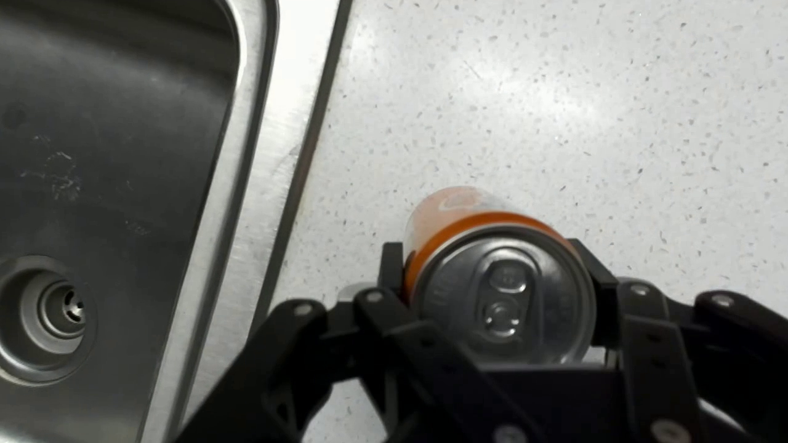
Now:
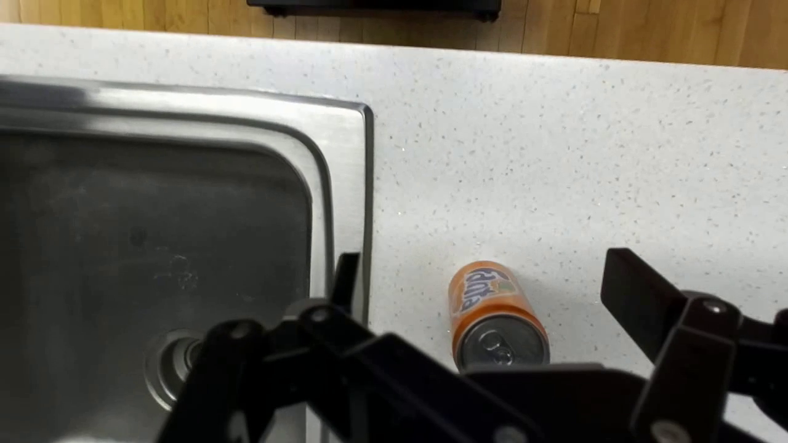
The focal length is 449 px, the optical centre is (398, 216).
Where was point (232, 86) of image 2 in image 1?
out of view
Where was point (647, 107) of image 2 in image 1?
[752, 28]
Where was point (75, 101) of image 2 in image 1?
out of view
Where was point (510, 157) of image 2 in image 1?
[543, 58]
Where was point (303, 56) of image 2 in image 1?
out of view
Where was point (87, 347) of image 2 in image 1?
out of view
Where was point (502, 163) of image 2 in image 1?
[530, 63]
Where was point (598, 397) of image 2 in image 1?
on the gripper
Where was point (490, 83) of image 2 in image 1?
out of view
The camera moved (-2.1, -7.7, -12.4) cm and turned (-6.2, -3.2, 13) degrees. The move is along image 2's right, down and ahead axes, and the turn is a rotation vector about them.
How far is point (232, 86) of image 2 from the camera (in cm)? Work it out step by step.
In image 1: out of view, so can't triangulate
Depth by eye ≈ 34.7 cm
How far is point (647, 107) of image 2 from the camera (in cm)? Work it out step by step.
In image 1: (752, 28)
Lens distortion: small
Corrected for the turn = (752, 28) rotated by (6.2, 3.2, -13) degrees = (756, -131)
Parallax in y = -131 − 107 = -238 px
Pixels from centre = -131 − 216 = -347 px
Depth = (focal length × move down − pixels from centre × move ahead) ÷ parallax = (449 × (-7.7) − (-347) × (-12.4)) ÷ (-238) = (-3457.3 − 4302.8) ÷ (-238) = -7760.1 ÷ (-238) = 32.6 cm
